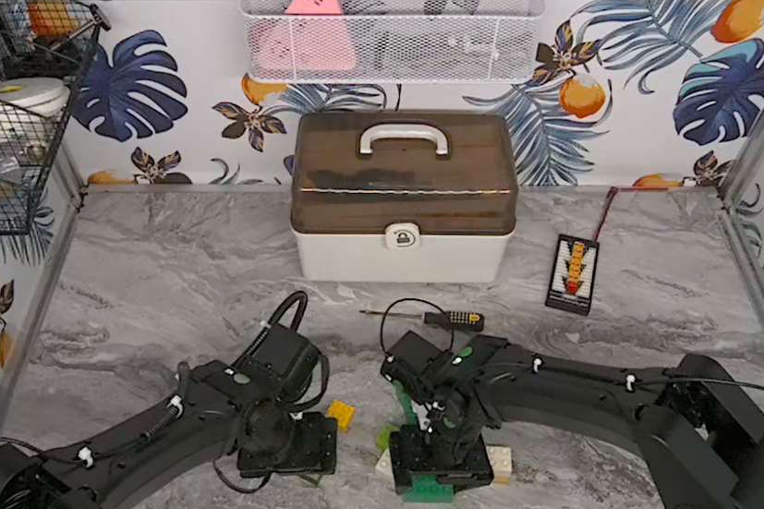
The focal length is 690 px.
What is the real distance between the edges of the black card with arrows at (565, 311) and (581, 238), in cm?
13.6
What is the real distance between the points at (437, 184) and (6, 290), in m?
0.681
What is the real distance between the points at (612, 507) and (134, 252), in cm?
81.8
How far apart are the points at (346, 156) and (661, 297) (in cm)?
54.5
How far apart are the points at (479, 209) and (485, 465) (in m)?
0.369
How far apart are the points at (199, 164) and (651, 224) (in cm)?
80.7
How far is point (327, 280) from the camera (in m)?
1.105
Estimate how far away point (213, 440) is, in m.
0.594
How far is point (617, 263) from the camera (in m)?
1.140
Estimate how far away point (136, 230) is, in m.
1.178
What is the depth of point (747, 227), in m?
1.235
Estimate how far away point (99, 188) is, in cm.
126.1
